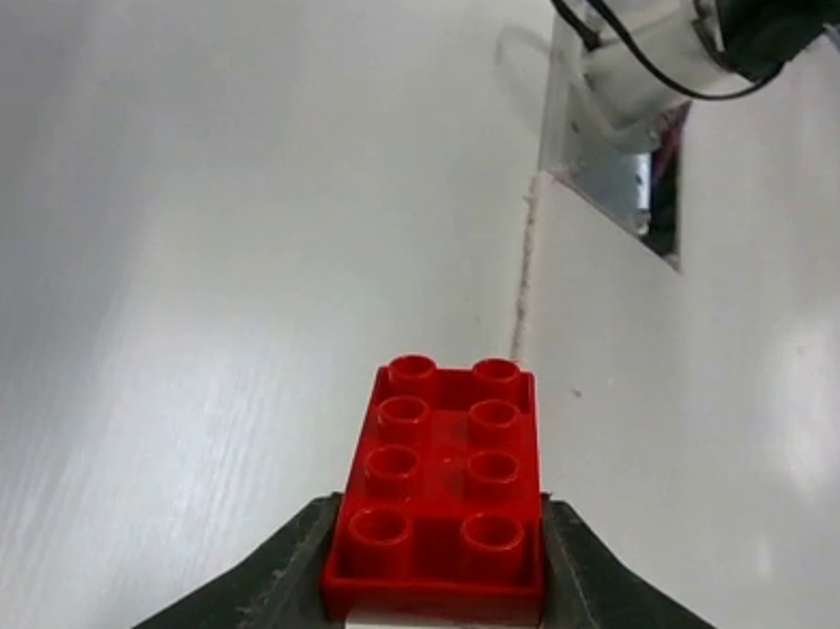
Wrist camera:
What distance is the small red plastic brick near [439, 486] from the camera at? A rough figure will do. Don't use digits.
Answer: fourteen centimetres
